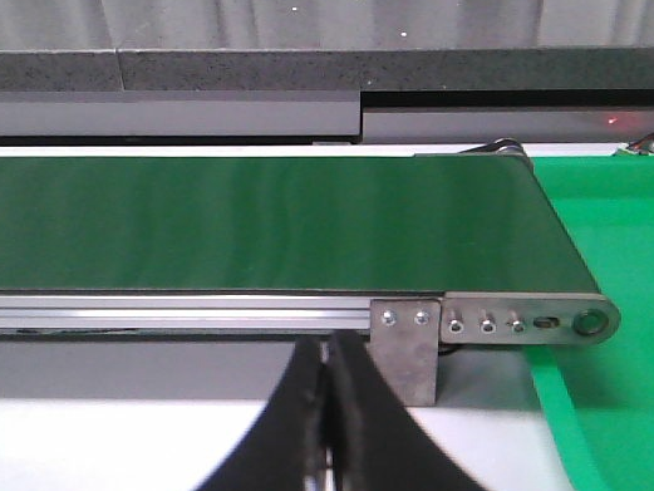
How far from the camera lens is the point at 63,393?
337mm

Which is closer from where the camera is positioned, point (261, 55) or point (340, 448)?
point (340, 448)

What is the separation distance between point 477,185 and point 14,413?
289 mm

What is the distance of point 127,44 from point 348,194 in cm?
31.6

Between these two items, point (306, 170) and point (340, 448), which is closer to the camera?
point (340, 448)

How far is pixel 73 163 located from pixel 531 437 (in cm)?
32.1

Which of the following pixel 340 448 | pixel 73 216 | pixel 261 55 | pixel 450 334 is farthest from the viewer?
pixel 261 55

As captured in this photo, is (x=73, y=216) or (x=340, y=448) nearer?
(x=340, y=448)

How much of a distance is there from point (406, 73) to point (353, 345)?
19.04 inches

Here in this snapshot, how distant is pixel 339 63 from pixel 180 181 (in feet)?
0.756

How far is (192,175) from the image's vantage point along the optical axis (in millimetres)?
395

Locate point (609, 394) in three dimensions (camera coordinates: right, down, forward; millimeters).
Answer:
(146, 77, 327)

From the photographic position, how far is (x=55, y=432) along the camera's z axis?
315 mm

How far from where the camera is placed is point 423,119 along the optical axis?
59.8cm

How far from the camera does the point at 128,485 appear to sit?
289 millimetres

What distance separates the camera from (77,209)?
0.360m

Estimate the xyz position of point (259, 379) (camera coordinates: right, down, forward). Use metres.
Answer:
(-0.037, 0.074, 0.345)

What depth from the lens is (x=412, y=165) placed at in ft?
1.329

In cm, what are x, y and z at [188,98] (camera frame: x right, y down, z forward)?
(-13.1, -14.0, 58.1)

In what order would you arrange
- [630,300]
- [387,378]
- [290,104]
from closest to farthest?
[387,378], [630,300], [290,104]

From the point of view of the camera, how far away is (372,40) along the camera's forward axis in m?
0.569

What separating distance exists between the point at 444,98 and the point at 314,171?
24.9cm

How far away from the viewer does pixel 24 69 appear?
1.834 feet
